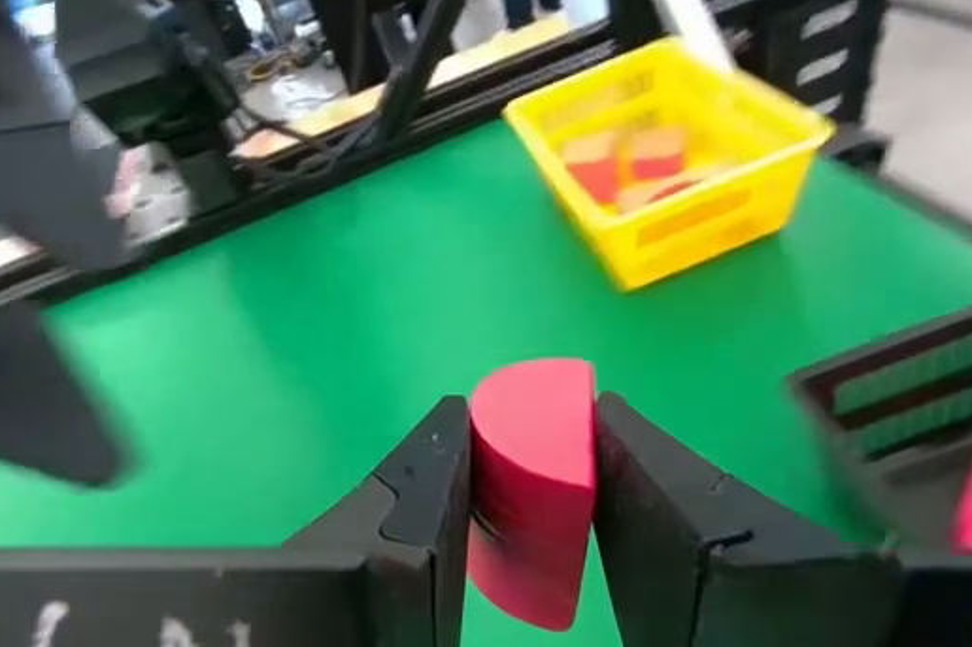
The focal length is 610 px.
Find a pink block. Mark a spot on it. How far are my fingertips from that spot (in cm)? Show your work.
Where the fingertips would meet: at (524, 435), depth ≈ 11.0 cm
Pink block: at (533, 478), depth ≈ 8.4 cm
Ahead = object depth − fingertip depth = 8.4 − 11.0 = -2.6 cm
Right of the fingertips ≈ -0.1 cm
Down from the fingertips ≈ 0.2 cm
Straight-line distance = √(ahead² + right² + down²) = √((-2.6)² + (-0.1)² + 0.2²) = 2.6 cm
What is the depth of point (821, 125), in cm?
27.3
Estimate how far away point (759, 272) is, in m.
0.299
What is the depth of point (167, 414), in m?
0.346
